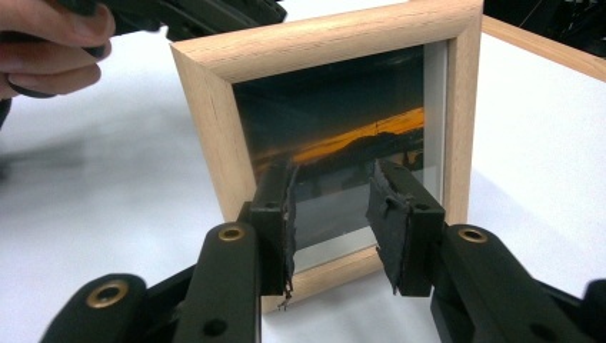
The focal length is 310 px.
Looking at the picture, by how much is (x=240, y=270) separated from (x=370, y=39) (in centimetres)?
9.4

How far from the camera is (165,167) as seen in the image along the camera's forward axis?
22.4cm

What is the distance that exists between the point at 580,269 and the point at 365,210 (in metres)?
0.126

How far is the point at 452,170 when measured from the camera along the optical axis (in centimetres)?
14.9

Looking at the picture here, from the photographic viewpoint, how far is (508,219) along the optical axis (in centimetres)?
18.8

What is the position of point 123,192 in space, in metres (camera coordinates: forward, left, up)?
(0.210, 0.121, -0.014)

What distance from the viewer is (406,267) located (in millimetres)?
79

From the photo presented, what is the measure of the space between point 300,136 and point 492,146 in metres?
0.186

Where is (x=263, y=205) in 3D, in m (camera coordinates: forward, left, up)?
(0.077, 0.010, -0.008)

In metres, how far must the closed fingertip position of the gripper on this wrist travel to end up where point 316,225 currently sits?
0.033

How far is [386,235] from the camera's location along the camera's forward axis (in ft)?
0.296

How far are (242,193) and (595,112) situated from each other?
312 millimetres

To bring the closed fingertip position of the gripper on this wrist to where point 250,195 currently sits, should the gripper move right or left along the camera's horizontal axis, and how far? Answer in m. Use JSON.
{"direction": "left", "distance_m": 0.026}

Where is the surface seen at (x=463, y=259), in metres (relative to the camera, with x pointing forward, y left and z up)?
(0.062, -0.032, -0.018)

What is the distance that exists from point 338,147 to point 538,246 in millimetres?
136

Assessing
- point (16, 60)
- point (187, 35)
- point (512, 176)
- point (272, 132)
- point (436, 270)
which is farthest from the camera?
point (512, 176)

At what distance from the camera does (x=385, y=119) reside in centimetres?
13.7

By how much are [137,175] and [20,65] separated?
0.089 meters

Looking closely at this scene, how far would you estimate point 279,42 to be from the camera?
0.104m

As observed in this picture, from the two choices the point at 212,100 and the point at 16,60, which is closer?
the point at 212,100

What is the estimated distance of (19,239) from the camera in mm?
186

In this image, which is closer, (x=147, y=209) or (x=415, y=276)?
(x=415, y=276)

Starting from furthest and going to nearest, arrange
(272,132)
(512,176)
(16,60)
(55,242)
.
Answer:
(512,176)
(55,242)
(16,60)
(272,132)

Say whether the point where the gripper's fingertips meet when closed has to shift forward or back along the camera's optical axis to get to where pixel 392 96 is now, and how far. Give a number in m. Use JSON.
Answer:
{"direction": "forward", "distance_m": 0.021}

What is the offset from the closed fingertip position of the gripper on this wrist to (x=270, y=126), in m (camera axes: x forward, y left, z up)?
(-0.002, 0.020, 0.022)

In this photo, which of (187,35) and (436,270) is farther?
(187,35)

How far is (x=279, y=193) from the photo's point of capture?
8.3 centimetres
